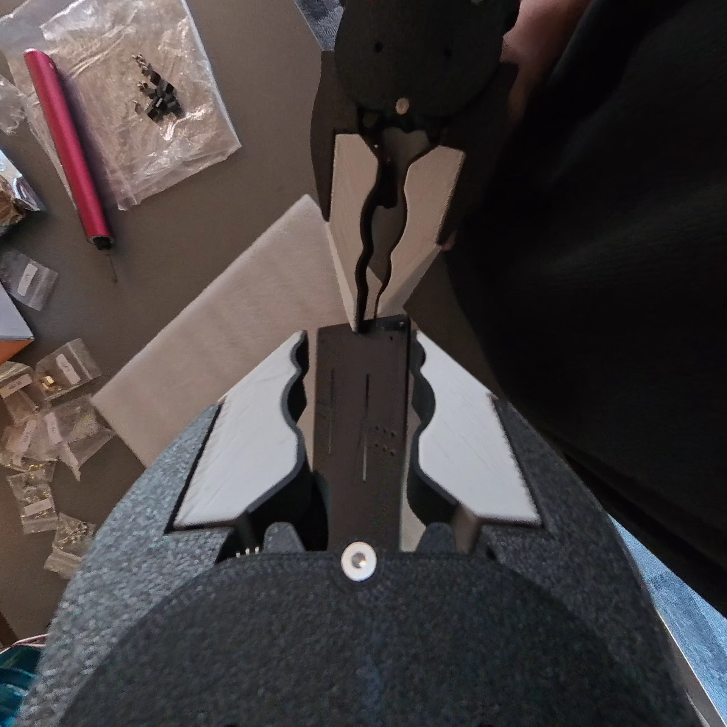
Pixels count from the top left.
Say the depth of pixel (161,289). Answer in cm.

28.0 centimetres, roughly.

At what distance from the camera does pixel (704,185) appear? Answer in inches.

The depth is 4.4 inches.

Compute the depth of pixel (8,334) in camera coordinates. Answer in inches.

The depth is 10.8 inches.

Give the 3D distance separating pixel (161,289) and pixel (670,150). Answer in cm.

Around 34.6 centimetres.

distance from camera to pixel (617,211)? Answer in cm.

13.7 centimetres.

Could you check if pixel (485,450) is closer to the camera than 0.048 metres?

No

